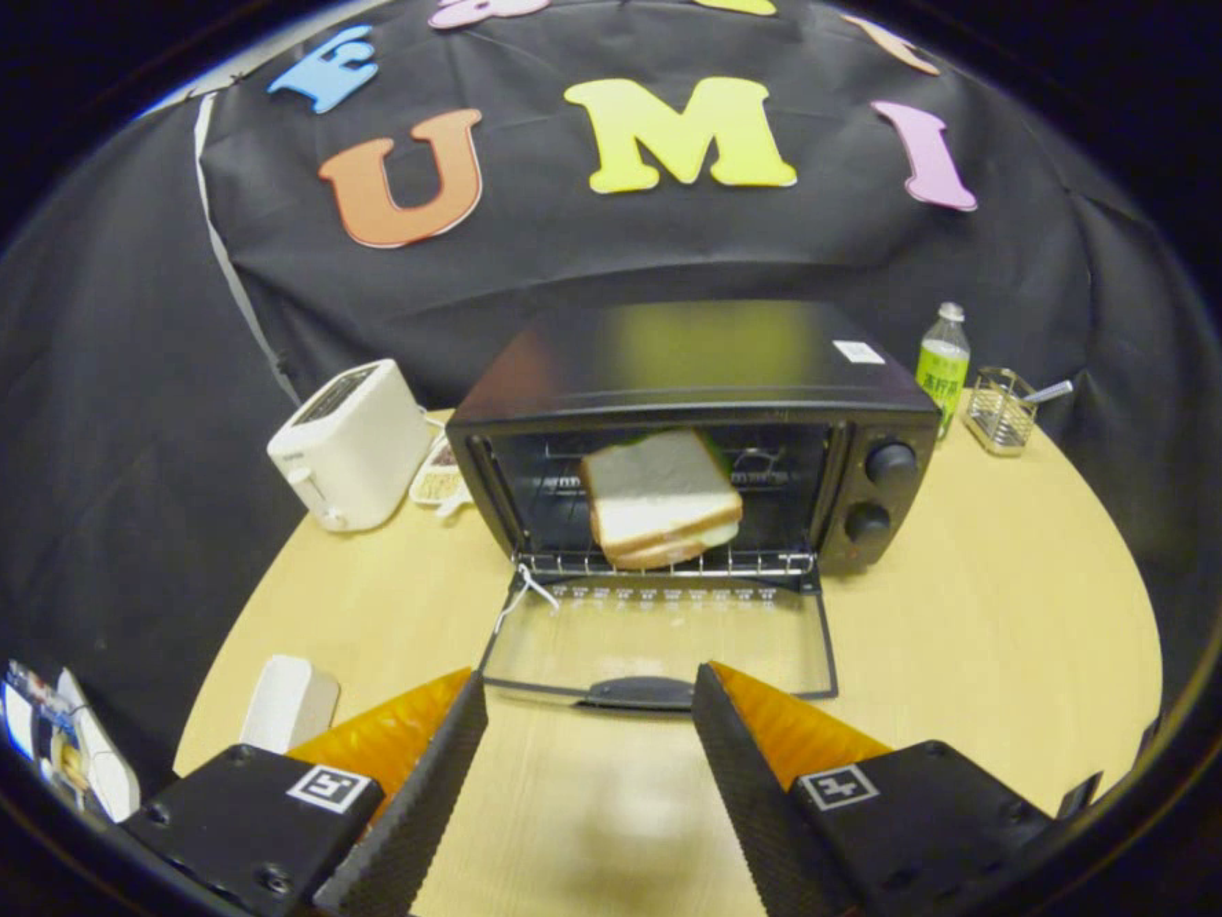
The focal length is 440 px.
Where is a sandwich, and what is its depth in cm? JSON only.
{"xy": [661, 499], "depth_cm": 33.1}
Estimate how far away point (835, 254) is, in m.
0.535
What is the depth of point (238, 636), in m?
0.398
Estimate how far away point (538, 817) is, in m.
0.230
